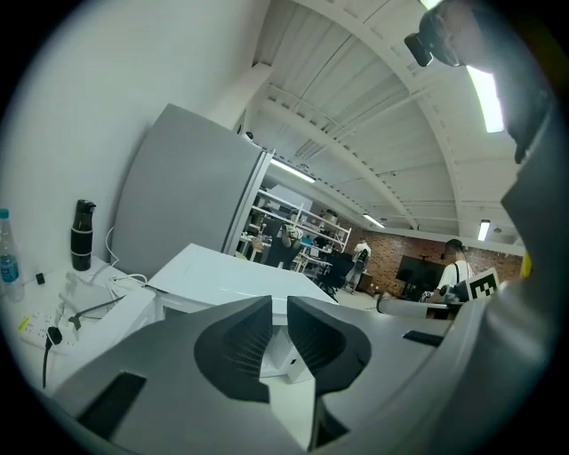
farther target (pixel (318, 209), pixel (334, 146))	pixel (318, 209)
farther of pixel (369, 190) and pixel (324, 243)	pixel (324, 243)
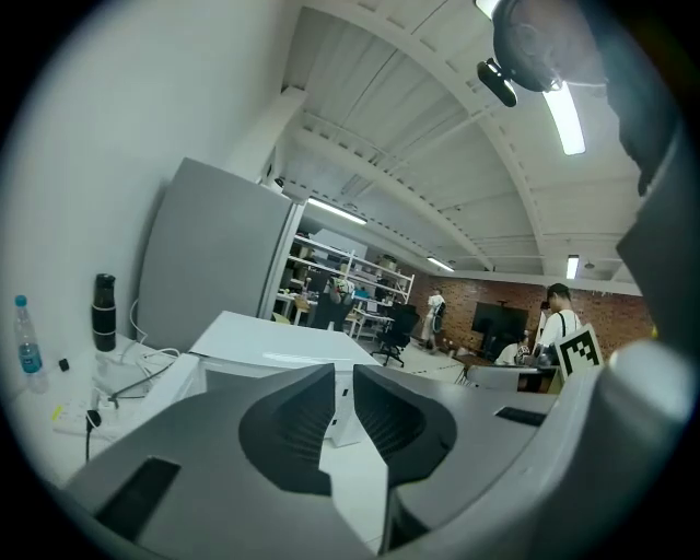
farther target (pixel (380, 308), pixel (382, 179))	pixel (380, 308)
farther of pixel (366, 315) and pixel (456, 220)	pixel (366, 315)
